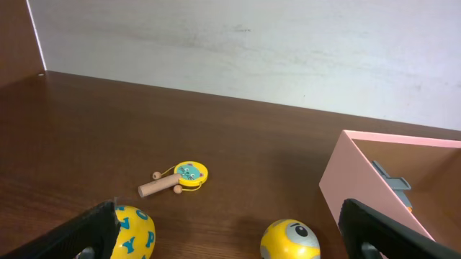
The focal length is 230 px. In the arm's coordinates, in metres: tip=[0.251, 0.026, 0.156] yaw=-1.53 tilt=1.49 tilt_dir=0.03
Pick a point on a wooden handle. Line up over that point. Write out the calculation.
Wooden handle: at (157, 185)
Going straight down, the gripper lands: below the image
Gap right in the image: about -0.079 m
Gap up in the image: about 0.161 m
Image right, in the arm's axes = (cos(yaw), sin(yaw)) = (cos(-1.53), sin(-1.53)) = (0.041, -0.999)
Image up, in the arm's axes = (-sin(yaw), cos(yaw)) = (0.999, 0.041)
Move = gap right * image right + gap up * image up = -0.079 * (0.041, -0.999) + 0.161 * (0.999, 0.041) = (0.158, 0.086) m
Goal = tip + move = (0.251, 0.026) + (0.158, 0.086) = (0.409, 0.112) m
Distance to move = sqrt(0.158^2 + 0.086^2) = 0.180 m
Already lined up (within 0.02 m)? 0.180 >= 0.02, so no
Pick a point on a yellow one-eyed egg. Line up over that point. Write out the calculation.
Yellow one-eyed egg: at (289, 241)
Going straight down, the gripper lands: below the image
Gap right in the image: about 0.069 m
Gap up in the image: about 0.068 m
Image right, in the arm's axes = (cos(yaw), sin(yaw)) = (cos(-1.53), sin(-1.53)) = (0.041, -0.999)
Image up, in the arm's axes = (-sin(yaw), cos(yaw)) = (0.999, 0.041)
Move = gap right * image right + gap up * image up = 0.069 * (0.041, -0.999) + 0.068 * (0.999, 0.041) = (0.071, -0.066) m
Goal = tip + move = (0.251, 0.026) + (0.071, -0.066) = (0.322, -0.040) m
Distance to move = sqrt(0.071^2 + (-0.066)^2) = 0.097 m
Already lined up (within 0.02 m)? 0.097 >= 0.02, so no
